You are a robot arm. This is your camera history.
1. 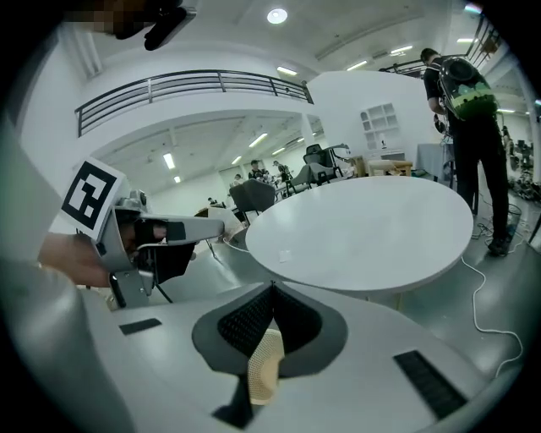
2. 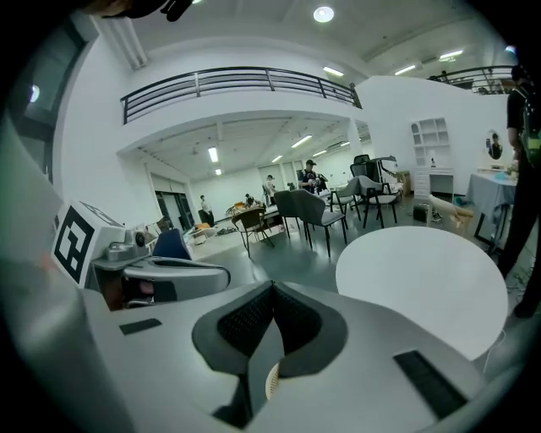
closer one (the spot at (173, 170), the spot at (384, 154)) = spot at (384, 154)
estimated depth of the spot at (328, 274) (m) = 1.2
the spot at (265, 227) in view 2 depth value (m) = 2.6
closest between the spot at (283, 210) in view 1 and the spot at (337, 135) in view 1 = spot at (283, 210) in view 1
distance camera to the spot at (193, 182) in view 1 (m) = 5.2
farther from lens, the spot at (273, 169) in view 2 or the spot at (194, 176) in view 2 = spot at (273, 169) in view 2
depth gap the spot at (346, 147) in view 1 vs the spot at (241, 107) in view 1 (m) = 1.0
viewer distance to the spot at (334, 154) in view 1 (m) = 2.8
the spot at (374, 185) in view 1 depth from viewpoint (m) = 0.3
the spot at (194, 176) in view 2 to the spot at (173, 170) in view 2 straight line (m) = 1.0
